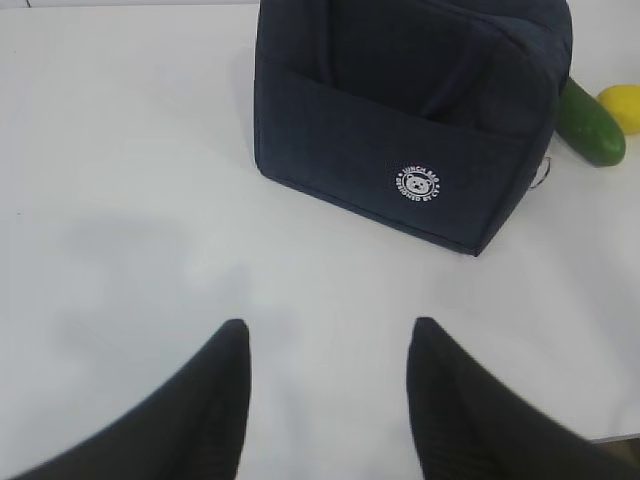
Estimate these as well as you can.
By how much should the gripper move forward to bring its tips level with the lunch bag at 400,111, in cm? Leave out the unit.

24.8

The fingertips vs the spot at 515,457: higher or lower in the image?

higher

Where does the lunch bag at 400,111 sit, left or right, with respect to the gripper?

right

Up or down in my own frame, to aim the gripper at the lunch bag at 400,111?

up

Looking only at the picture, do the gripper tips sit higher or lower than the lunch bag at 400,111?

lower

